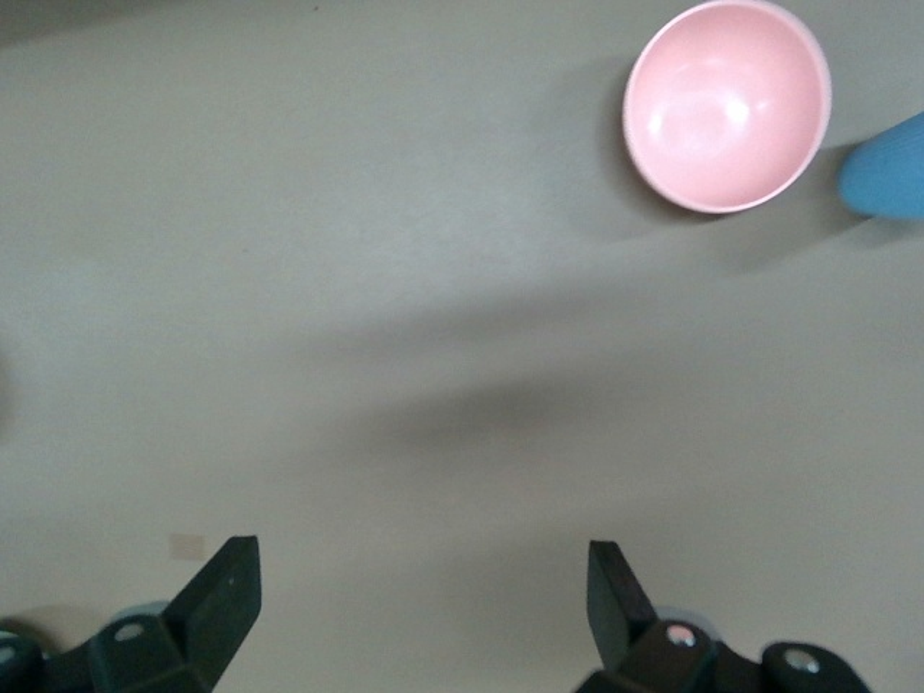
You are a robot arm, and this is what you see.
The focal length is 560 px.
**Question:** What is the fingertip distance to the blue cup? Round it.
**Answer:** 40 cm

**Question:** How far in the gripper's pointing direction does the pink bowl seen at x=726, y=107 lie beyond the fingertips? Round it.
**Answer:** 27 cm

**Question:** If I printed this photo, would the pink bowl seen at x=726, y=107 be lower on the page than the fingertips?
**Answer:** no

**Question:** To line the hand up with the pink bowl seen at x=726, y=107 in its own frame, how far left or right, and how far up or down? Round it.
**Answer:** right by 20 cm, then up by 21 cm

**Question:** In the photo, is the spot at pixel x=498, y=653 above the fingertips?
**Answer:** no

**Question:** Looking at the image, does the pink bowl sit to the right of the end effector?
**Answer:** yes

